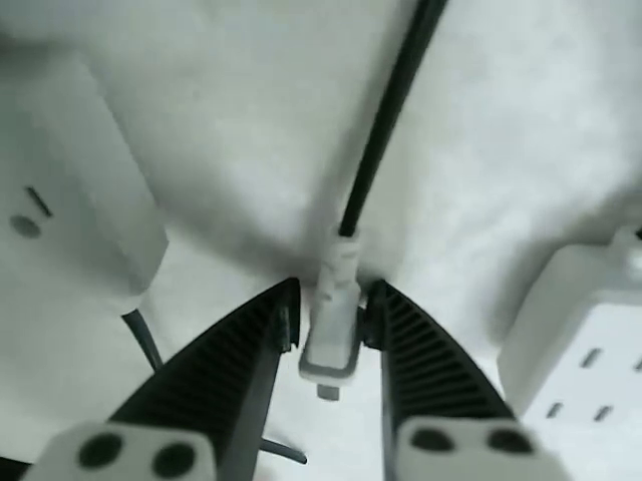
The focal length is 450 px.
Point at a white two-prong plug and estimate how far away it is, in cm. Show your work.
Location: (331, 351)
Opposite edges: (311, 310), (357, 320)
Size in the image = sqrt((357 - 311)^2 + (320 - 310)^2) = 47 px
Real size: about 1.2 cm
Distance = focal length * real size / size in the image = 450 * 1.2 / 47 = 11.5 cm
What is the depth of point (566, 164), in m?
0.092
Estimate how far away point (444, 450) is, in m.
0.070
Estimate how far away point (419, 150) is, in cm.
9.3
